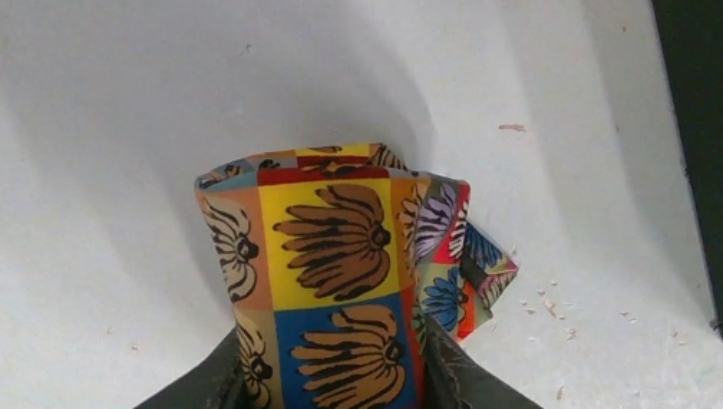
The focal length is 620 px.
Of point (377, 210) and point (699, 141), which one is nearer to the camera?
point (377, 210)

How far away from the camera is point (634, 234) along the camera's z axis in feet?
0.611

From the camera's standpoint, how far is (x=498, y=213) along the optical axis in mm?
181

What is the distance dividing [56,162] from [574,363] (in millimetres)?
164

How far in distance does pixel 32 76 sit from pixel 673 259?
0.627 feet

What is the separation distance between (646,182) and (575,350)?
0.055m

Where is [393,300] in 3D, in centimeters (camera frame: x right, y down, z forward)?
(0.6, 1.7, 10.5)

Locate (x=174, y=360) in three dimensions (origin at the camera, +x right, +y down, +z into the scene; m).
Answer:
(-0.056, 0.046, 0.179)

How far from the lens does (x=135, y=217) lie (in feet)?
0.563

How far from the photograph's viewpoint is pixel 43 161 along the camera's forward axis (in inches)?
6.57

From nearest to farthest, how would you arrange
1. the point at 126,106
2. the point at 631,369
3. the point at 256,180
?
the point at 256,180 < the point at 126,106 < the point at 631,369

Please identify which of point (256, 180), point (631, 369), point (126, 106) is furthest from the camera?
point (631, 369)

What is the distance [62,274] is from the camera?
6.77 inches

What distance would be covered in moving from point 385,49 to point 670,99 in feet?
0.276

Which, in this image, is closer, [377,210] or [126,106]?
[377,210]

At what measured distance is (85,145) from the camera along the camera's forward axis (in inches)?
6.59

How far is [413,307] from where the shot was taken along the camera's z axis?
4.31 inches

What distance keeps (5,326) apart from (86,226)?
3.9 cm

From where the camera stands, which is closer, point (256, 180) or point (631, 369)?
point (256, 180)

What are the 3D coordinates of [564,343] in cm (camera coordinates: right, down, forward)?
(6.3, 4.3, 18.9)

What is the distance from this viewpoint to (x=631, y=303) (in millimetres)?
189

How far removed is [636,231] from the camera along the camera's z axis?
0.610 feet

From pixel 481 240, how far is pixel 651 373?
0.242ft
